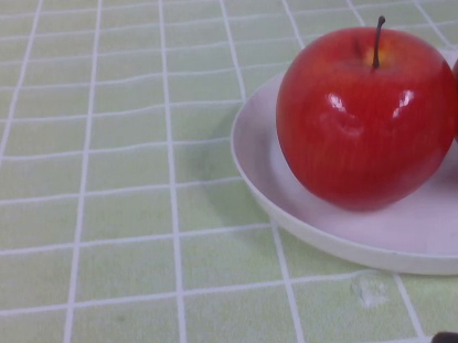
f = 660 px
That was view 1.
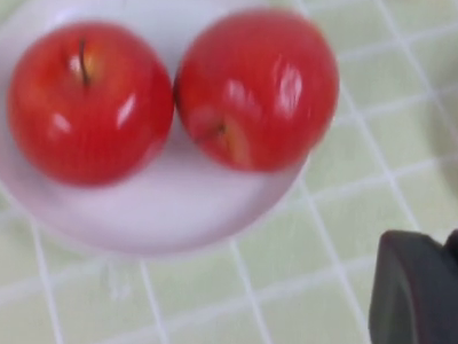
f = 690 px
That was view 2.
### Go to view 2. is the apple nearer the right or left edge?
Left

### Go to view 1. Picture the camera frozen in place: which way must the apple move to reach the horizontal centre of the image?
Left

